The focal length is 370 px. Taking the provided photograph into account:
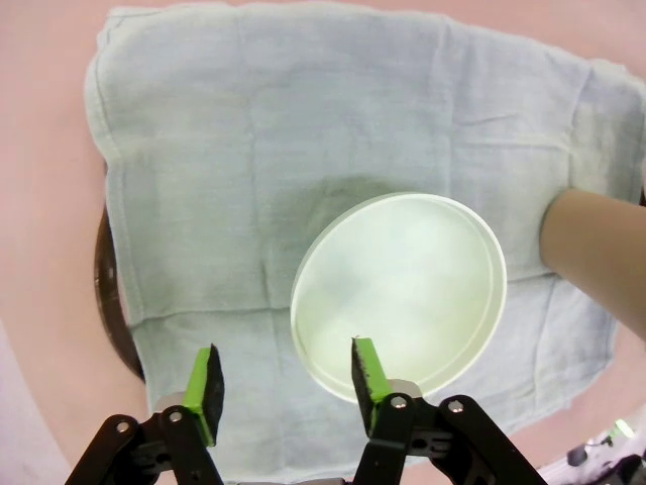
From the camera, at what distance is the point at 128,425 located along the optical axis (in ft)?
0.282

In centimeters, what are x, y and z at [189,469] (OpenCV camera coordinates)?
(-3.0, 5.3, 7.4)

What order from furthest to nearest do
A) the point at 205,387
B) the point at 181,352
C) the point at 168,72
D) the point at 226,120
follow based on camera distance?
1. the point at 181,352
2. the point at 226,120
3. the point at 168,72
4. the point at 205,387

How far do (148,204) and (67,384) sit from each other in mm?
159

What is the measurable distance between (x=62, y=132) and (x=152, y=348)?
0.140 meters

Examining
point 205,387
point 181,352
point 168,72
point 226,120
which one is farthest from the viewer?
point 181,352

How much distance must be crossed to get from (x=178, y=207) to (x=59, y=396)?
0.605ft

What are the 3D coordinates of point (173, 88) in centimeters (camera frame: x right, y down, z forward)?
(-7.3, -8.2, 16.6)

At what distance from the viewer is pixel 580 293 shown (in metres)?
0.265

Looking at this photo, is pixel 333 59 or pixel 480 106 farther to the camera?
pixel 480 106

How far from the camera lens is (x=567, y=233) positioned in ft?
0.669

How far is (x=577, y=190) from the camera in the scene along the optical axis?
8.57 inches

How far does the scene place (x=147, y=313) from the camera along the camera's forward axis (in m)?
0.196

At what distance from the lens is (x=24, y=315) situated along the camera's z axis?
0.642 feet

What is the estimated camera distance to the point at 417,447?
3.83 inches

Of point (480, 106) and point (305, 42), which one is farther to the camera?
point (480, 106)

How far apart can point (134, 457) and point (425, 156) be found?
0.671ft

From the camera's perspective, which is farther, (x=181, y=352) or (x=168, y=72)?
(x=181, y=352)

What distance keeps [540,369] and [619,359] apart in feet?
0.565

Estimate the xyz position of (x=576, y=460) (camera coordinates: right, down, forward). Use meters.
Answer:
(0.574, 0.461, 0.557)

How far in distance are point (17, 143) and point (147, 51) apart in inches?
4.23

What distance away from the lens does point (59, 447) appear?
23.0 centimetres

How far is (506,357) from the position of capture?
0.873 feet
